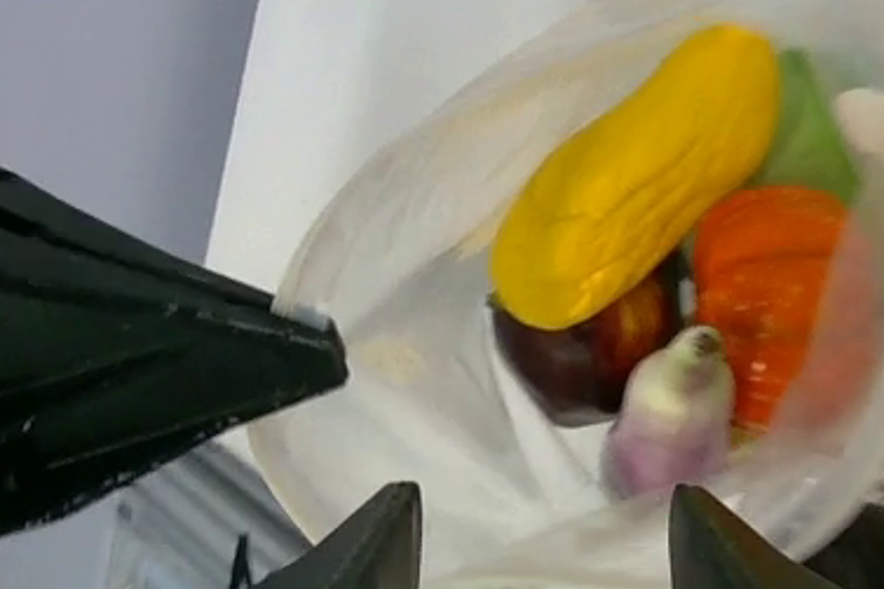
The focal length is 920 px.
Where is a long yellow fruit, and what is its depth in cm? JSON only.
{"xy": [634, 172], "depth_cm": 28.9}
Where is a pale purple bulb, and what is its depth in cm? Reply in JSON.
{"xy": [669, 414], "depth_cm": 25.4}
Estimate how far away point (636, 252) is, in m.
0.303
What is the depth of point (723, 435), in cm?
26.9
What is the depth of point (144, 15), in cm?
63.9
